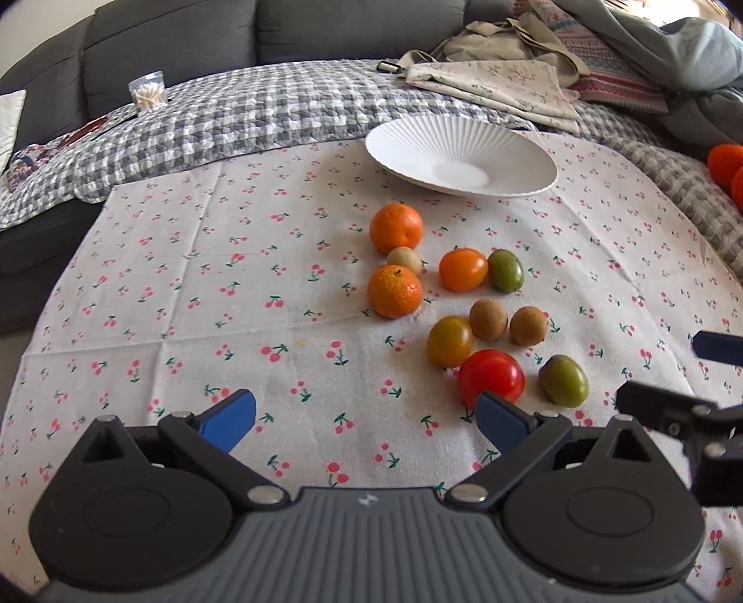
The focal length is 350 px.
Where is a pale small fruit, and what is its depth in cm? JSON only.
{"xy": [400, 256], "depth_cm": 25.2}
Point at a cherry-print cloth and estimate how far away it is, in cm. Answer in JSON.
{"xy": [215, 279], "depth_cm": 27.2}
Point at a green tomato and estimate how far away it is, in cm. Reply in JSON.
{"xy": [506, 271], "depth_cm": 24.3}
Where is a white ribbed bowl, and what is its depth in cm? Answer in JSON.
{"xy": [445, 153], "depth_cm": 39.1}
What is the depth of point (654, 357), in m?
0.20
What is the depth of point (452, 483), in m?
0.16
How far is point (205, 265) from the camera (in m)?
0.28
